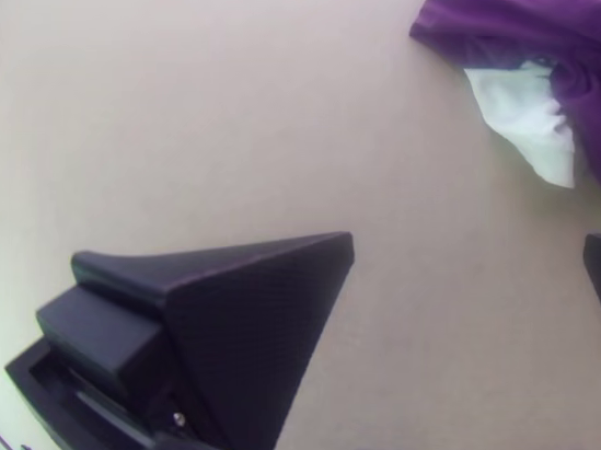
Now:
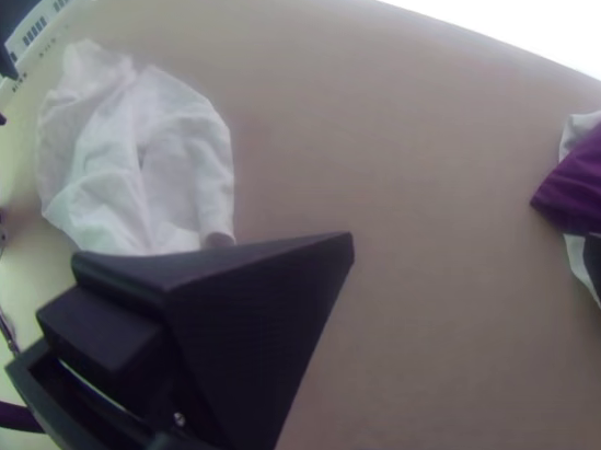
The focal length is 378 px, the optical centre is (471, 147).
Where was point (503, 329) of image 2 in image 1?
[394, 226]
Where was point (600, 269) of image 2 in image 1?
on the gripper
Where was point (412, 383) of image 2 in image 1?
hidden
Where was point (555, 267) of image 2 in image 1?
[465, 120]
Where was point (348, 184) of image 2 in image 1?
[166, 69]
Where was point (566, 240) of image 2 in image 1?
[470, 77]
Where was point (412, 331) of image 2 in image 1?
hidden
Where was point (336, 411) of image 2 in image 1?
hidden
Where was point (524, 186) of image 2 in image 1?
[402, 13]
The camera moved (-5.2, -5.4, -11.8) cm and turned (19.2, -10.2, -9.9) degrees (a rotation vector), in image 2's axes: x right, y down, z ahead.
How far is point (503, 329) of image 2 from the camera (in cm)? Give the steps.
Same point in image 1: (394, 226)
Lens distortion: too large to triangulate
Estimated depth ~ 32.4 cm
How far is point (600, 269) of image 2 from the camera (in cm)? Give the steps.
Same point in image 1: it moves with the camera, so can't triangulate
Estimated depth ~ 9.7 cm
